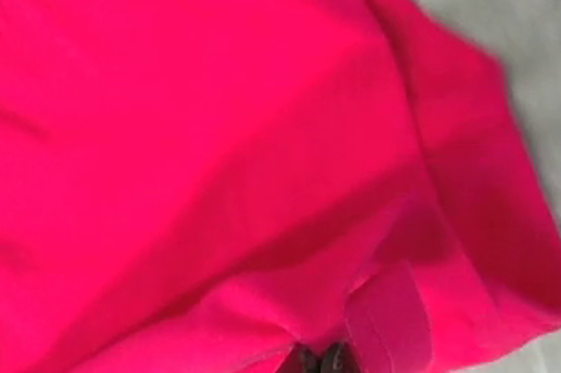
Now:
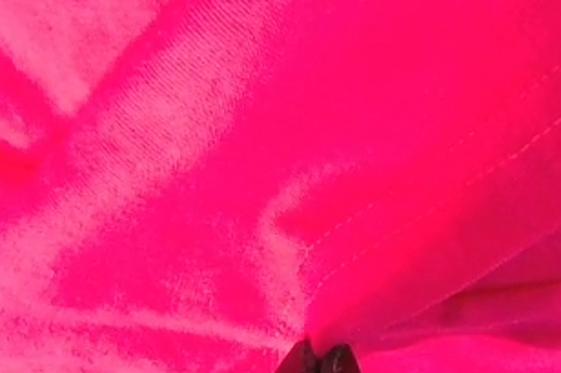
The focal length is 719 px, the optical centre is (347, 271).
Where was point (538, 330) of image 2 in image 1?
[232, 272]
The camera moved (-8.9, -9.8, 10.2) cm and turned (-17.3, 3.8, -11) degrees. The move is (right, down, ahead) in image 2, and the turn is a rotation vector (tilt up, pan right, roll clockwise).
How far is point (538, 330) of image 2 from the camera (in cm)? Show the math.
Match in image 1: (232, 272)
Lens distortion: small
Corrected for the turn = (232, 272) rotated by (17.3, -3.8, 11) degrees = (199, 19)
Disparity in x = 199 - 538 = -339 px
Pixels from centre = 199 - 347 = -148 px
Depth = (focal length * move right - pixels from centre * move ahead) / disparity = (719 * (-8.9) - (-148) * 10.2) / (-339) = (-6399.1 - (-1509.6)) / (-339) = -4889.5 / (-339) = 14.4 cm
